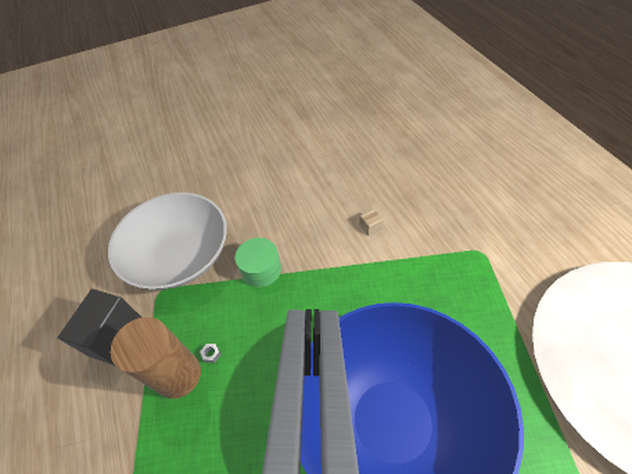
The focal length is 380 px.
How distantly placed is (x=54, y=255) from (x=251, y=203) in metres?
0.24

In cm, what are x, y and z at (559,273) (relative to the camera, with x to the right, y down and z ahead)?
(25.6, 4.0, 40.3)

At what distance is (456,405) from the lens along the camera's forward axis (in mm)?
316

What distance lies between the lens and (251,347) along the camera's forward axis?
0.37 metres

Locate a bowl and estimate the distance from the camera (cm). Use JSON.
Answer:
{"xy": [424, 413], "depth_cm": 32.2}

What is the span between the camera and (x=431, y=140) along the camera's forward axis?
0.54 m

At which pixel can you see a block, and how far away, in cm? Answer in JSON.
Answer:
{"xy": [97, 325], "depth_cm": 33.8}

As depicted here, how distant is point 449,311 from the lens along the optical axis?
0.38m

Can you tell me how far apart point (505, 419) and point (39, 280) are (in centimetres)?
48.9

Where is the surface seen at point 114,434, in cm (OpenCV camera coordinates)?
(-18.1, 17.8, 32.9)

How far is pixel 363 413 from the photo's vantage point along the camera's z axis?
32.5 cm

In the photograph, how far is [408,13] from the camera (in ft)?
2.44

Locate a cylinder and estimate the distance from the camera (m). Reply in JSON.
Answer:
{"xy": [155, 358], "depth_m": 0.283}

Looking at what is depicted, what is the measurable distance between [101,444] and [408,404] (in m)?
0.27

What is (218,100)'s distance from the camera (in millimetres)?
617

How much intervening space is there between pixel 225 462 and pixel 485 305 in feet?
0.94

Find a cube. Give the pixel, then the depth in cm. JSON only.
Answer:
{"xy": [370, 222], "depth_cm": 43.3}

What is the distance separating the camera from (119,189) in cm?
51.3

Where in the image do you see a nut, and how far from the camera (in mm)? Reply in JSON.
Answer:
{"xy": [207, 349], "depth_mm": 366}
